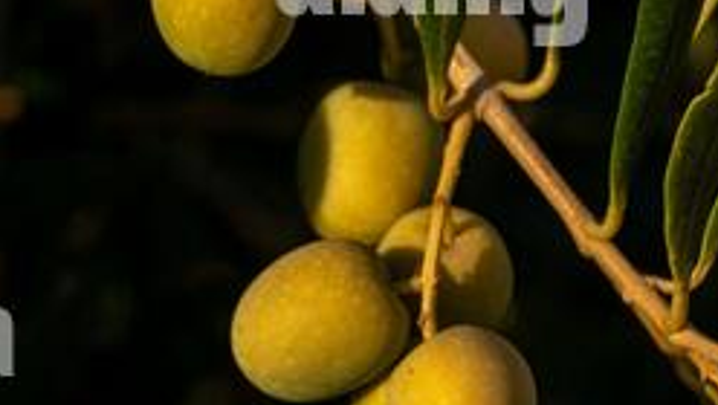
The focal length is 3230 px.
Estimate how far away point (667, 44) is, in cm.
39.2
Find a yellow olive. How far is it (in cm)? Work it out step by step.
Position in the image: (317, 322)
Edge pixels: (235, 360), (392, 290)
Span in the image = √((392 - 235)² + (360 - 290)²) = 172 px
Physical span ≈ 2.1 cm
Depth = focal length × physical span / span in the image = 3230 × 2.1 / 172 = 39.4 cm
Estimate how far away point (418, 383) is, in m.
0.384
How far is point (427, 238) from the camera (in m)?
0.401
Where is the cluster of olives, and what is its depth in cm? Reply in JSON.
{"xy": [369, 290], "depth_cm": 39.1}
